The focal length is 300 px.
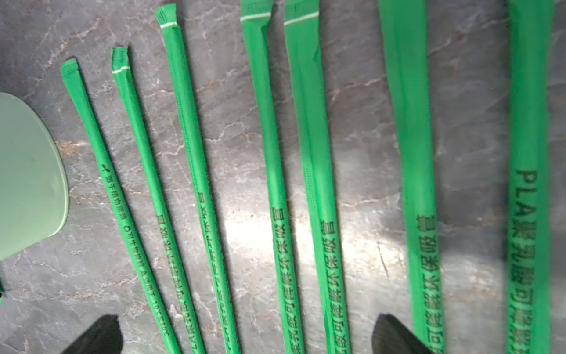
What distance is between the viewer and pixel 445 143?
109mm

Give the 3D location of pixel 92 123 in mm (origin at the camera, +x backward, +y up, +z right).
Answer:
(-157, 29, -110)

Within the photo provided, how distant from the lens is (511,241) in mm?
110

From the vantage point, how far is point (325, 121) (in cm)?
11.7

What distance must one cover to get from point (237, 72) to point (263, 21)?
0.075 feet

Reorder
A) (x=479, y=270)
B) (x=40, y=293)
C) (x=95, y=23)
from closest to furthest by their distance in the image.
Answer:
(x=479, y=270) < (x=95, y=23) < (x=40, y=293)

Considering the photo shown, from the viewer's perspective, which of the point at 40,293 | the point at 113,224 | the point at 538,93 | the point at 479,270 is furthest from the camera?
the point at 40,293

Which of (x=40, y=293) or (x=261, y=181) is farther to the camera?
(x=40, y=293)

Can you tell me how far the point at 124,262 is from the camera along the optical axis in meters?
0.189

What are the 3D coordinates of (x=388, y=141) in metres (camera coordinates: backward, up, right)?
(-0.114, 0.012, 0.038)

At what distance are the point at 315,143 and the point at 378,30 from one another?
42mm

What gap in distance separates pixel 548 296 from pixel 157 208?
0.538 ft

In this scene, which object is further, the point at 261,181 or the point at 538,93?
the point at 261,181

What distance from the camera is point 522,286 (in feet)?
0.368

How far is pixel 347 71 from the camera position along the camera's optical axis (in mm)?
111

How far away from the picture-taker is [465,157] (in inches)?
4.27

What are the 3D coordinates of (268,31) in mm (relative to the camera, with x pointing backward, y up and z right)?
(-115, 54, -7)

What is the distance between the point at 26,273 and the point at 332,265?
0.285 meters

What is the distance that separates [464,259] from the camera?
119 mm

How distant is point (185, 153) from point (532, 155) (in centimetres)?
13.3

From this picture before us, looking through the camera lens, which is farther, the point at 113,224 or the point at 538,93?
the point at 113,224

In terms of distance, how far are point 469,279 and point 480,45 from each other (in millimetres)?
76

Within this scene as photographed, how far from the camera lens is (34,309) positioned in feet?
0.850
